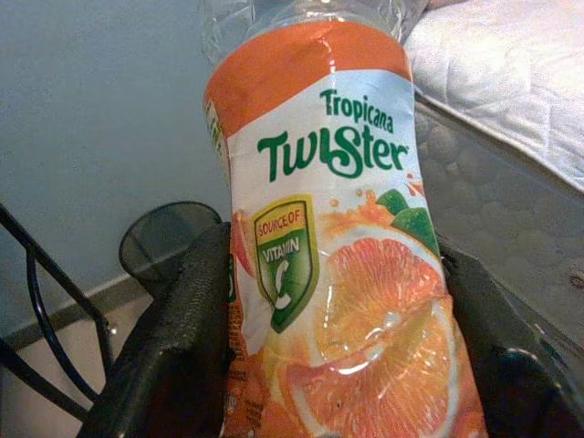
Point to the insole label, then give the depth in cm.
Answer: not in view
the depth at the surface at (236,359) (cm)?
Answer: around 7.0 centimeters
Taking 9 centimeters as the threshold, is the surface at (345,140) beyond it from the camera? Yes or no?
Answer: no
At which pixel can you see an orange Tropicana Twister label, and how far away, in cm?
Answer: (333,237), 6.4 centimeters
